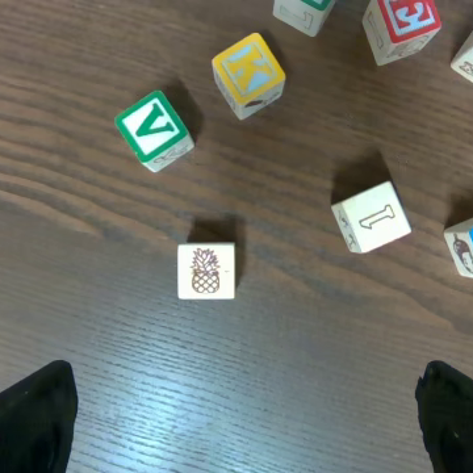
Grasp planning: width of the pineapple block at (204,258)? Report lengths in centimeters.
about 3.0 cm
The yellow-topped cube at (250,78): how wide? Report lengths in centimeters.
about 3.3 cm
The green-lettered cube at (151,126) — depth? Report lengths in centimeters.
about 22.8 cm
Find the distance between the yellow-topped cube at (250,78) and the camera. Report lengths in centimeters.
about 22.8 cm
